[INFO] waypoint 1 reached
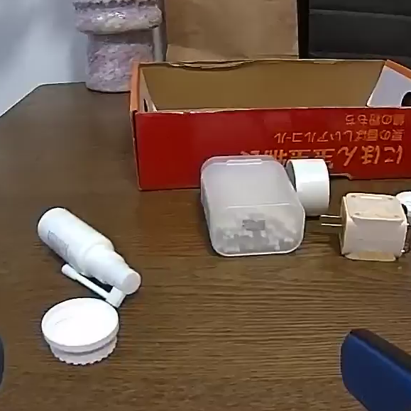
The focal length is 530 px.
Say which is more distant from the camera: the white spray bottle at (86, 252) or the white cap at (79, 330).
The white spray bottle
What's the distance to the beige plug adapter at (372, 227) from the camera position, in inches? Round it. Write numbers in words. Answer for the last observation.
Thirteen inches
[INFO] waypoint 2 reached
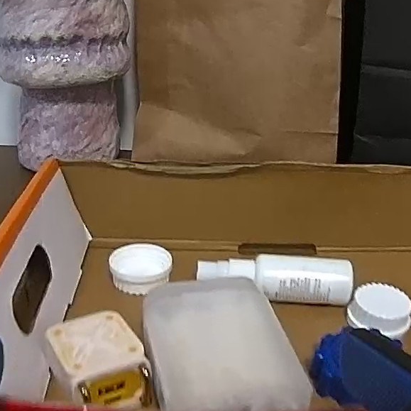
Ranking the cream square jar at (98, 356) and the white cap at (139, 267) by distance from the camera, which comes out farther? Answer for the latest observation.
The white cap
